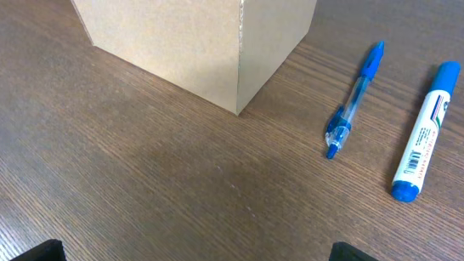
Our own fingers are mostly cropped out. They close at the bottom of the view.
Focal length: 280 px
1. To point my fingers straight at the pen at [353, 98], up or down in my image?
Up
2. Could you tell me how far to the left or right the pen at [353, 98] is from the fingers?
12.9 cm to the right
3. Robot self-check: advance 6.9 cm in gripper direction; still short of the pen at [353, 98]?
Yep
